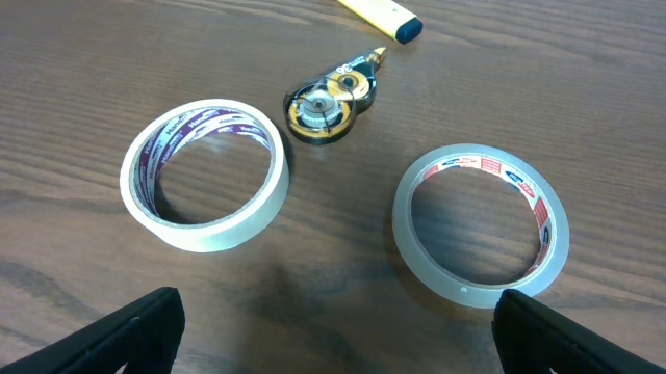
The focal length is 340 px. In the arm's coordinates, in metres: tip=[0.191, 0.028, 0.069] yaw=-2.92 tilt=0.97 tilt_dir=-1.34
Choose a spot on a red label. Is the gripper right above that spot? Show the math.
Red label: at (481, 224)
Going straight down, the gripper lands at: (333, 336)
Error right in the picture ≈ 0.082 m
Error up in the picture ≈ 0.059 m
Picture right, in the arm's axes = (cos(yaw), sin(yaw)) = (cos(-2.92), sin(-2.92)) = (-0.976, -0.220)
Picture up, in the arm's axes = (-sin(yaw), cos(yaw)) = (0.220, -0.976)
Move = error right · picture right + error up · picture up = 0.082 · (-0.976, -0.220) + 0.059 · (0.220, -0.976) = (-0.067, -0.076) m
Goal = tip + move = (0.191, 0.028) + (-0.067, -0.076) = (0.124, -0.048) m
Distance to move = √((-0.067)² + (-0.076)²) = 0.101 m
Lined up (within 0.02 m)? 0.101 ≥ 0.02, so no
